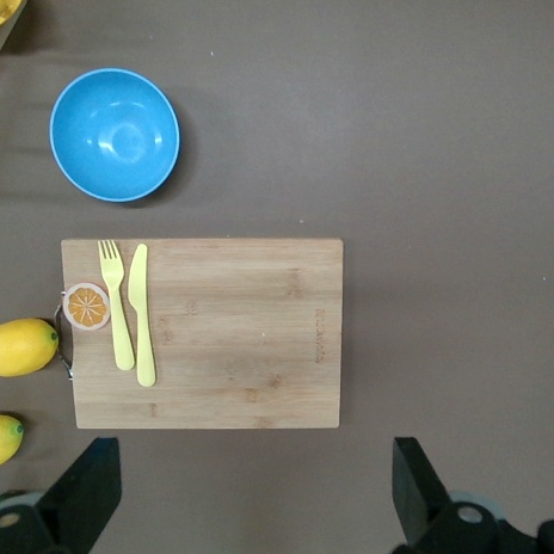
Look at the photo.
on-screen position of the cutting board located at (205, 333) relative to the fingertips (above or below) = above
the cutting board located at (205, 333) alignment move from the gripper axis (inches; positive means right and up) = [-3.4, -1.8]
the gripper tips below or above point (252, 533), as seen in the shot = above
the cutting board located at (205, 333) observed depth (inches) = 21.9
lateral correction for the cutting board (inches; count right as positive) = -3.4
